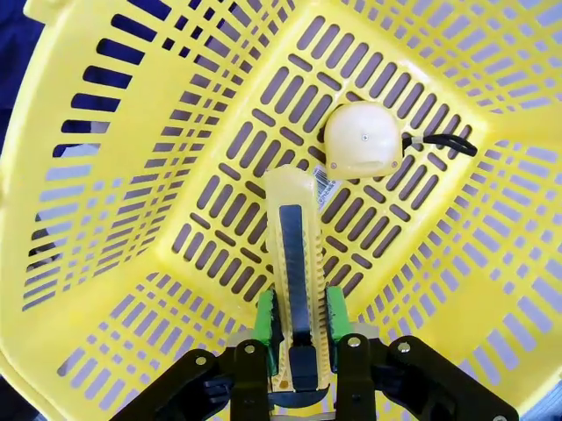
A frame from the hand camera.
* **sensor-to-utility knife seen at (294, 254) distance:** 13.1 cm
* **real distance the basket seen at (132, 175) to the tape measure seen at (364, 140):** 16.0 cm
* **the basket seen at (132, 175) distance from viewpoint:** 17.9 cm
